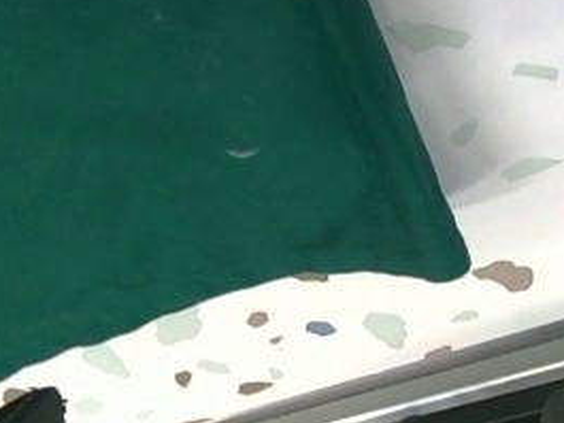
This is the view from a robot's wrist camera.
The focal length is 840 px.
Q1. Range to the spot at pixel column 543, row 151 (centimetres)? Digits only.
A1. 21.4

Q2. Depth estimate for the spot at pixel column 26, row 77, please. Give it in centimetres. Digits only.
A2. 19.8

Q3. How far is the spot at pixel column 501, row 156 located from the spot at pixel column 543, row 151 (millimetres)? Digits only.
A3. 11

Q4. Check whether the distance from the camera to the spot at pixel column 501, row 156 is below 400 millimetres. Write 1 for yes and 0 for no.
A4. 1

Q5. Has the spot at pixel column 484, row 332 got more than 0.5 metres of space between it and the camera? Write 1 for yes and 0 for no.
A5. 0

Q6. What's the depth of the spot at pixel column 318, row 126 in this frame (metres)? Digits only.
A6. 0.202

